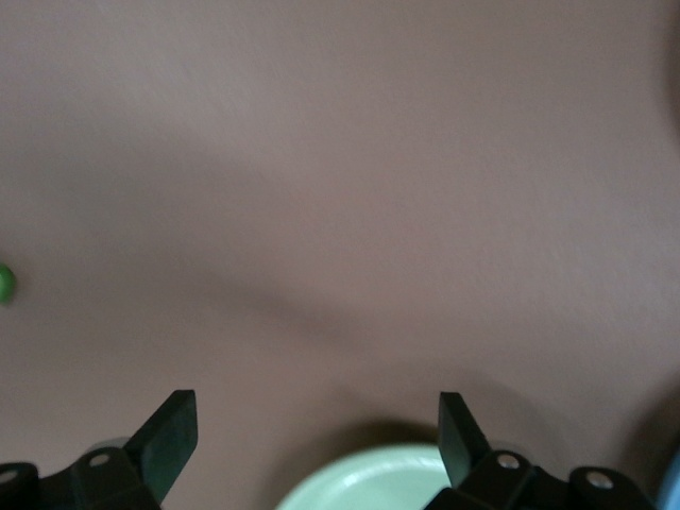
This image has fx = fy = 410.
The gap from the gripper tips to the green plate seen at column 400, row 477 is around 12 centimeters.
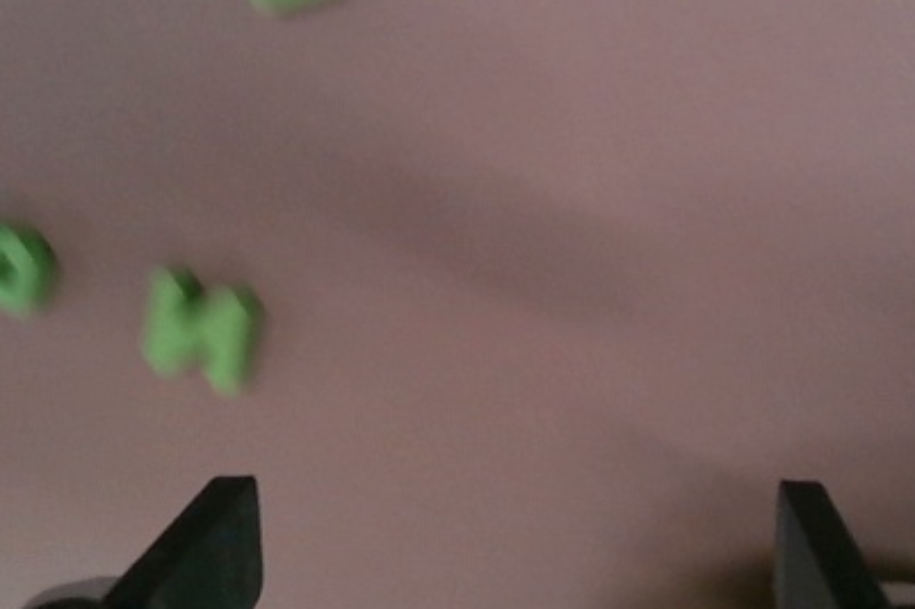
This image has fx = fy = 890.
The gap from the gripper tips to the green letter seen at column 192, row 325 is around 15 centimeters.
